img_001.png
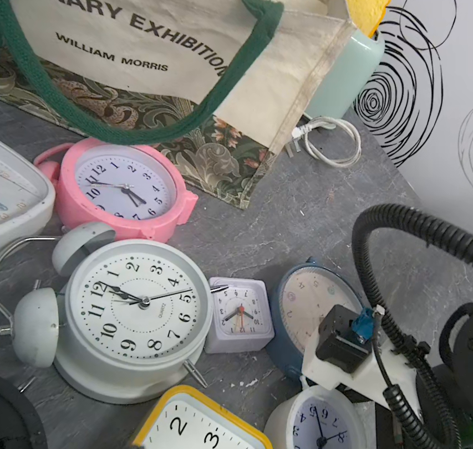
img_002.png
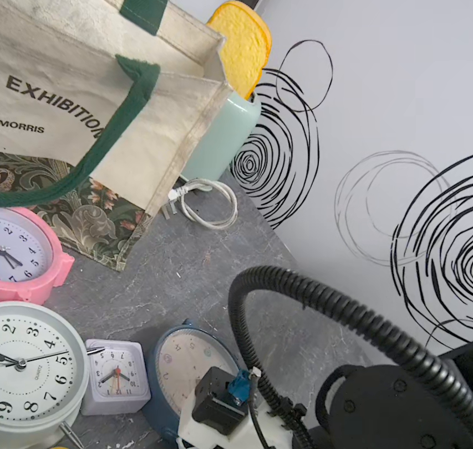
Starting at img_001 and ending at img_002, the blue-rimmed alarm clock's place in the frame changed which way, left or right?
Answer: left
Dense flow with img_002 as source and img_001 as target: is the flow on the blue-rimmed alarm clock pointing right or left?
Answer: right
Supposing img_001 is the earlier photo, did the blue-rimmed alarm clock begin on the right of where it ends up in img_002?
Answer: yes
